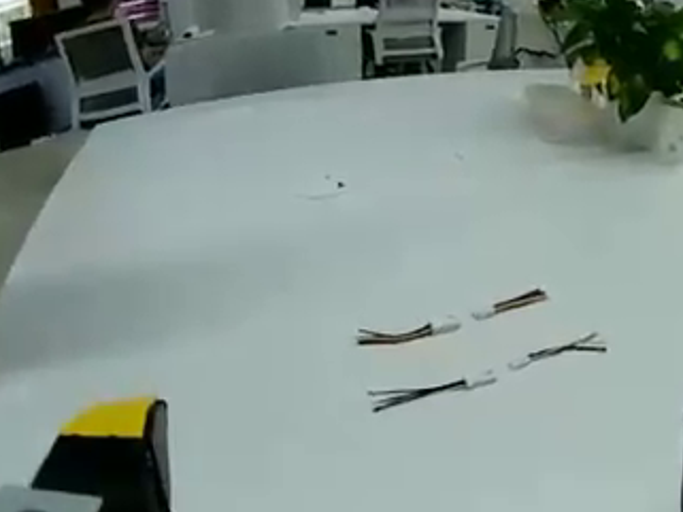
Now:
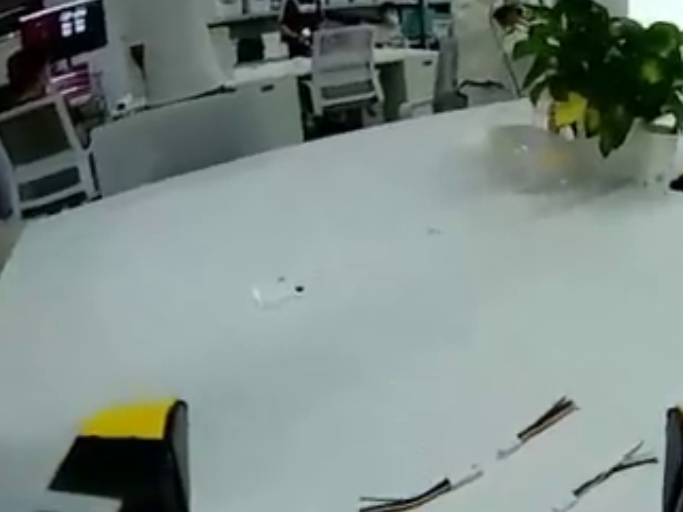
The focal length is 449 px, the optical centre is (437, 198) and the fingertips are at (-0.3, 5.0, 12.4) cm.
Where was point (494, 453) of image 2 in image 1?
[470, 315]
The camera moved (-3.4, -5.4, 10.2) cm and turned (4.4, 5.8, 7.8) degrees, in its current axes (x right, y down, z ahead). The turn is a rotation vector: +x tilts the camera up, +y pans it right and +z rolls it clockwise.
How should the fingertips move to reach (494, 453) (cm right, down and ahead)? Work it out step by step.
In image 1: (470, 315)
Lens distortion: too large to triangulate
Depth by eye ≈ 29.5 cm
Right of the camera ≈ 4.2 cm
Down from the camera ≈ 19.2 cm
Offset = (right, down, depth) - fingertips = (4.2, 19.2, 29.5) - (-0.3, 5.0, 12.4) = (4.5, 14.2, 17.1) cm
Between the fingers? no
